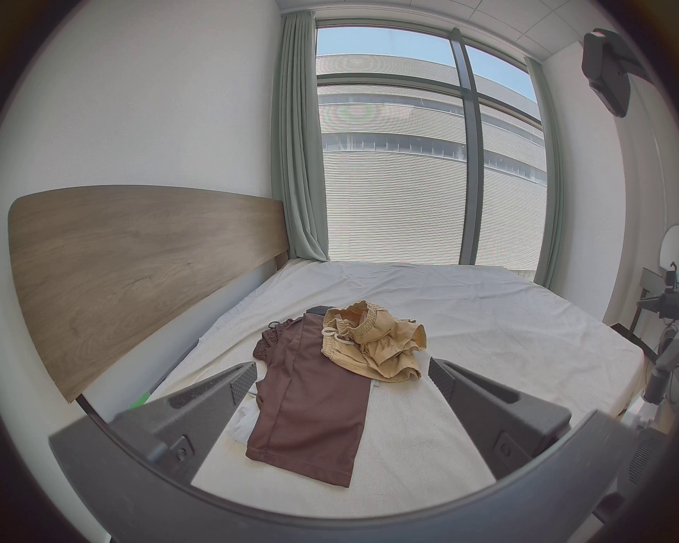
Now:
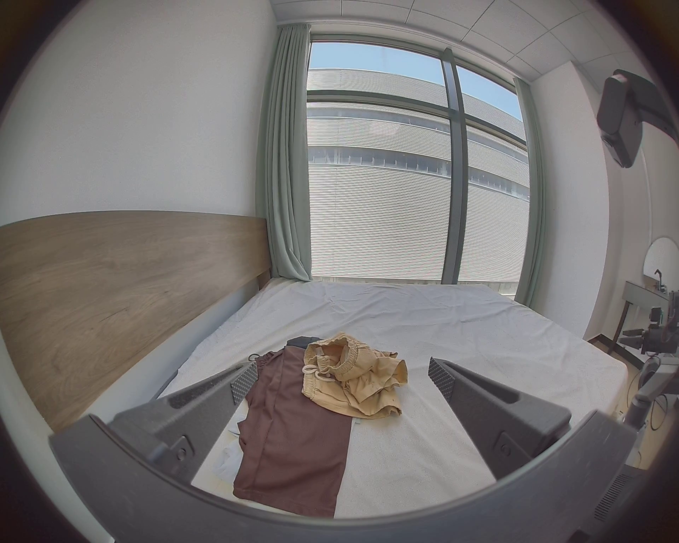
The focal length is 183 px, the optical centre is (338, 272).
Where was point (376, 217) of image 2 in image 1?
[392, 197]
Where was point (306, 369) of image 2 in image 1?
[325, 331]
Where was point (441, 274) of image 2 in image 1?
[459, 259]
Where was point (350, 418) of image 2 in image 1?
[369, 379]
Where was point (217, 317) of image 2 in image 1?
[238, 292]
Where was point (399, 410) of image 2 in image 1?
[418, 373]
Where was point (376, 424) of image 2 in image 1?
[395, 387]
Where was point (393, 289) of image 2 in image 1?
[410, 268]
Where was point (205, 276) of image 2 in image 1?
[226, 252]
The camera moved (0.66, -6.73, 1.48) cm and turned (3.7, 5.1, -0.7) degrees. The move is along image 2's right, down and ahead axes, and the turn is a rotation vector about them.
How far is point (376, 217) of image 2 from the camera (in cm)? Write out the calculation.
Match in image 1: (392, 197)
Lens distortion: small
Without the rotation = (392, 197) rotated by (-3.7, -5.1, 0.7) degrees = (374, 212)
Shift in y = 212 - 217 = -5 px, too small to triangulate
Estimated depth ≈ 149.3 cm
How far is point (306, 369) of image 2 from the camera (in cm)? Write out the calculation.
Match in image 1: (325, 331)
Lens distortion: too large to triangulate
Estimated depth ≈ 44.5 cm
